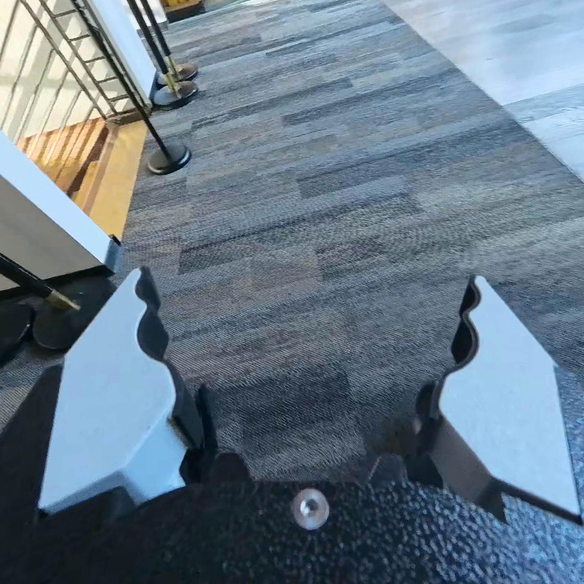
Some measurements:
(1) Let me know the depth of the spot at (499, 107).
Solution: 1.43 m
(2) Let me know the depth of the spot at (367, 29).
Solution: 2.25 m
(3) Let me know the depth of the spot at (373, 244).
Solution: 1.14 m
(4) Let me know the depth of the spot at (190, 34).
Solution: 3.02 m
